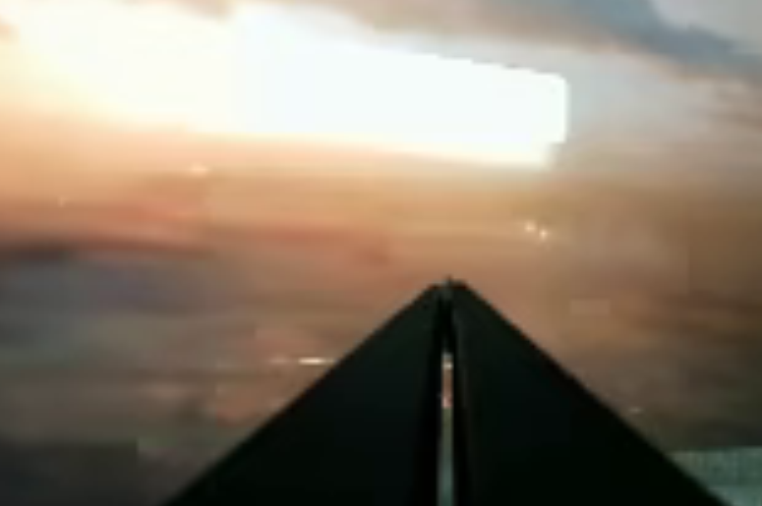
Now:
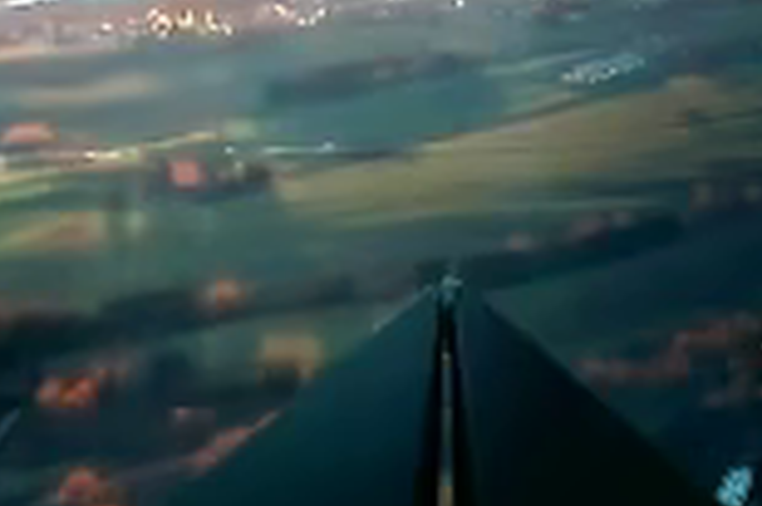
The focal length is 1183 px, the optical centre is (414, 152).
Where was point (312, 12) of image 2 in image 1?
hidden
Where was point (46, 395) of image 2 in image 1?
out of view
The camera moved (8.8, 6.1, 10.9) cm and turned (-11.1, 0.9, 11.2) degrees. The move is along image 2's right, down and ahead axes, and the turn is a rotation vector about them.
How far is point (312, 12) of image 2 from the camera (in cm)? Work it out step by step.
Match in image 1: hidden, so can't triangulate
Depth ≈ 43.1 cm
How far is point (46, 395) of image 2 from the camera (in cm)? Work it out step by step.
Match in image 1: out of view, so can't triangulate
Depth ≈ 38.1 cm
